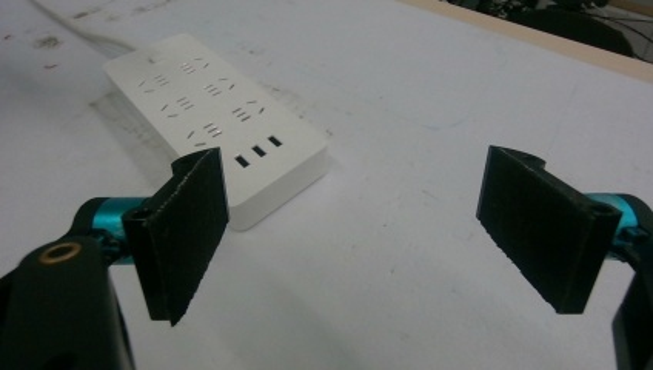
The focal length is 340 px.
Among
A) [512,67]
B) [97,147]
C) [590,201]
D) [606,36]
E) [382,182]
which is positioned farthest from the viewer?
[606,36]

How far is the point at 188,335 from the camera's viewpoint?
0.186m

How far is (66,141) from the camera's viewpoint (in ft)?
0.919

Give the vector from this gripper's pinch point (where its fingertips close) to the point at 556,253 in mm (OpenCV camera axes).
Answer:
(44, 9, -36)

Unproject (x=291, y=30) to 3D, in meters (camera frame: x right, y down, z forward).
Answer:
(-0.041, -0.184, 0.397)

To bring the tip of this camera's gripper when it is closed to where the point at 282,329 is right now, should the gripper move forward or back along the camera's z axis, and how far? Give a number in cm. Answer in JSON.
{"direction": "forward", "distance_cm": 7.6}

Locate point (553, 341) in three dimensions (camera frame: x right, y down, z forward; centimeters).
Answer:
(12.7, 8.7, 18.5)

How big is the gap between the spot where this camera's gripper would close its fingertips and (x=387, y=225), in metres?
0.124

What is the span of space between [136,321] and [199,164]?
0.147 metres

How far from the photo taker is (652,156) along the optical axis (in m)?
0.273

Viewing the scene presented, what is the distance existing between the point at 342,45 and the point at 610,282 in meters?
0.317

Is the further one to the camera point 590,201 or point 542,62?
point 542,62

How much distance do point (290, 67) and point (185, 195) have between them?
29.2 centimetres

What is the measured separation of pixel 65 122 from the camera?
294 millimetres

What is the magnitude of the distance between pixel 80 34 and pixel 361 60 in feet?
1.075

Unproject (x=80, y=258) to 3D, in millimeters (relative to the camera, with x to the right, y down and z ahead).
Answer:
(-47, 14, 63)

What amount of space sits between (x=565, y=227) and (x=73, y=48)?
47.4cm

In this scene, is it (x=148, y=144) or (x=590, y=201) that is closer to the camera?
(x=590, y=201)

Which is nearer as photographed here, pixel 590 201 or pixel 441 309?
pixel 590 201

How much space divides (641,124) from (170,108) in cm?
40.4

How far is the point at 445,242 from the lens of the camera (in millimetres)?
223

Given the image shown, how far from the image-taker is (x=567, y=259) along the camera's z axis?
74 mm

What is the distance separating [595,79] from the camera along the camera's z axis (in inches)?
13.34

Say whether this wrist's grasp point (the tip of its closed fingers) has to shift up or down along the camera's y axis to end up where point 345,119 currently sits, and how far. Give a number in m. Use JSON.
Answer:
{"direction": "up", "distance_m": 0.064}

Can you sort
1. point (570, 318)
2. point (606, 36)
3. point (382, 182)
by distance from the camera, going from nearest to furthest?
point (570, 318) < point (382, 182) < point (606, 36)

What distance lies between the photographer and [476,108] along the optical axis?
308 millimetres

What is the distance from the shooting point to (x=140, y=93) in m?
0.273
